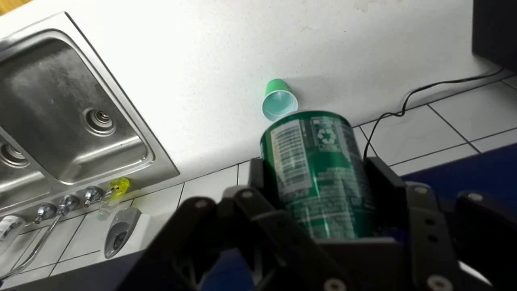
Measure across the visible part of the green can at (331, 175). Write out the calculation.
Real size ≈ 4.4 cm
Opposite edges: (278, 193), (362, 165)
Size in the image = sqrt((362 - 278)^2 + (193 - 165)^2) = 89 px
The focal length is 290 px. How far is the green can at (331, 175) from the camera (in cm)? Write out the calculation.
Distance from the camera = focal length * real size / size in the image = 290 * 4.4 / 89 = 14.3 cm
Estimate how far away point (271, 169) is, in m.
0.151
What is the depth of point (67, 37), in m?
0.740
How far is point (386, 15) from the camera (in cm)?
73.3
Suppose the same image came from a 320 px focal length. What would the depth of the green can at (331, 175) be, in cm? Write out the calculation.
Distance from the camera = focal length * real size / size in the image = 320 * 4.4 / 89 = 15.8 cm
